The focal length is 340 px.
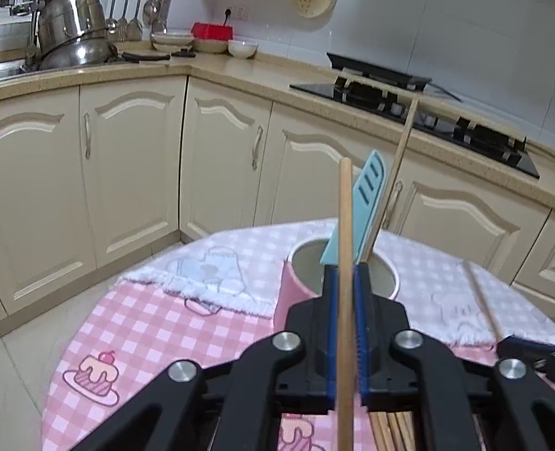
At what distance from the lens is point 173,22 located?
1473 mm

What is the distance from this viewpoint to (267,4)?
1.417 meters

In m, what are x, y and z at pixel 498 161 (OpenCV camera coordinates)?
(0.545, -0.153, 0.690)

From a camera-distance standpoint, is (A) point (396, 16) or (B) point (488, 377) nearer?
(B) point (488, 377)

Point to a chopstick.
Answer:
[345,218]

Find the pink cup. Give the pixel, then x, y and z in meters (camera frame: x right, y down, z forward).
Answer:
(295,287), at (0.011, 0.040, 0.211)

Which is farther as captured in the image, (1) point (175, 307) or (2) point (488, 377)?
(1) point (175, 307)

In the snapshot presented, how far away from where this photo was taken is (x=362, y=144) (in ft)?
2.688

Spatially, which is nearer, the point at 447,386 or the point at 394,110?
the point at 447,386

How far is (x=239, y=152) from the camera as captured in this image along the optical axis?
3.551ft

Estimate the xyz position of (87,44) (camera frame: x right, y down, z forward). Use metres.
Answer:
(-0.682, -0.570, 0.878)

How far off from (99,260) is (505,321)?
1254 mm

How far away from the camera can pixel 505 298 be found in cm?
37.1

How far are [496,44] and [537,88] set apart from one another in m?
0.236

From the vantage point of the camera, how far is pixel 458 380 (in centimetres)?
6.0

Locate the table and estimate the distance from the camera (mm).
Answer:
(149, 338), 274 mm

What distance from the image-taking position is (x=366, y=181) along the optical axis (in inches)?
9.85

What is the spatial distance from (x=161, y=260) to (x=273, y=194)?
0.720m

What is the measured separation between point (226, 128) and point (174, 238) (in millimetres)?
616

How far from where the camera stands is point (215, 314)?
0.313 meters
